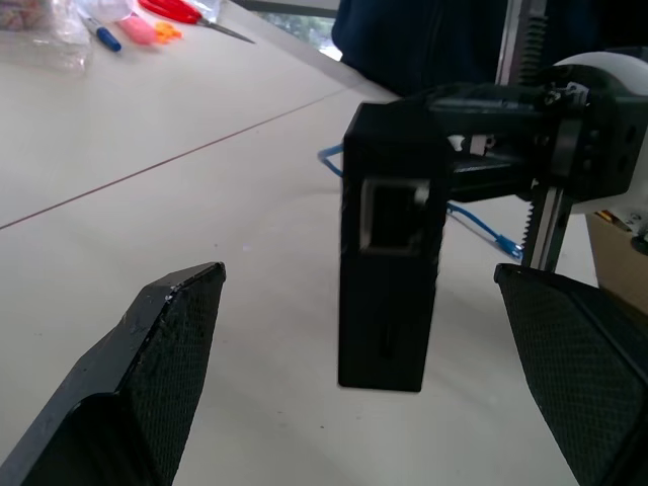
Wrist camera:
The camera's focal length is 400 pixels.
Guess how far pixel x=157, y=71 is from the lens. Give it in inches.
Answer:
Approximately 15.1 inches.
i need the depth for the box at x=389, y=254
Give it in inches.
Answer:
Approximately 3.4 inches.
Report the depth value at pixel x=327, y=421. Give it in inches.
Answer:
Approximately 7.2 inches.
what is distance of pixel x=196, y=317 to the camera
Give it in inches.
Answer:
Approximately 3.2 inches.
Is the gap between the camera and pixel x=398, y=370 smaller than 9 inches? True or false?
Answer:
True.
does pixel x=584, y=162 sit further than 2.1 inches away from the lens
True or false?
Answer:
True.
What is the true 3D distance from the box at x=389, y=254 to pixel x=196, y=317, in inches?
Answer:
Approximately 1.7 inches.
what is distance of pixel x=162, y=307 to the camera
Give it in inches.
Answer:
Approximately 2.7 inches.
